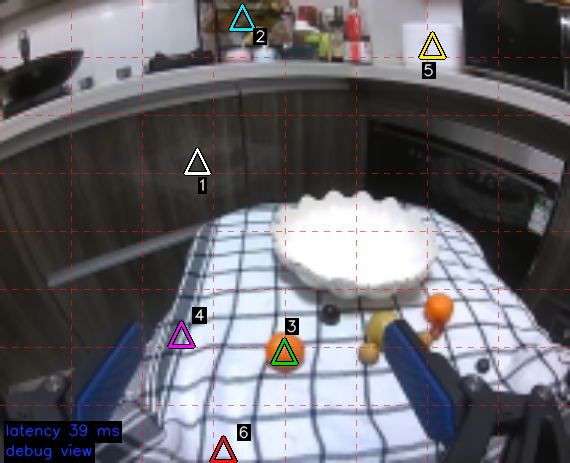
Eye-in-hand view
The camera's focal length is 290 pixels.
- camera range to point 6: 219 mm
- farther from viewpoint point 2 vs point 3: point 2
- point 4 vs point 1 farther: point 1
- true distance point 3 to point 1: 497 mm
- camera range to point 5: 717 mm
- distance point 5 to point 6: 1107 mm
